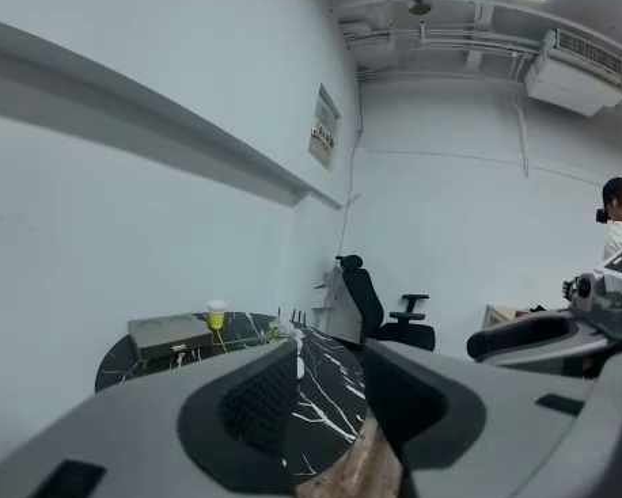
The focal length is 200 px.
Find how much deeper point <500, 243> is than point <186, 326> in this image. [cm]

Measured from the camera, point <500, 243> sits behind point <186, 326> by 79.8 cm.

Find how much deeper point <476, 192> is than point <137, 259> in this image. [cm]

Measured from the camera, point <476, 192> sits behind point <137, 259> by 91.4 cm.

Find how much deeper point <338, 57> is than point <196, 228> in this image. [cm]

Measured from the camera, point <338, 57> sits behind point <196, 228> by 54.4 cm.

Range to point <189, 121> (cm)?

Point <189, 121> is at a depth of 62.3 cm.

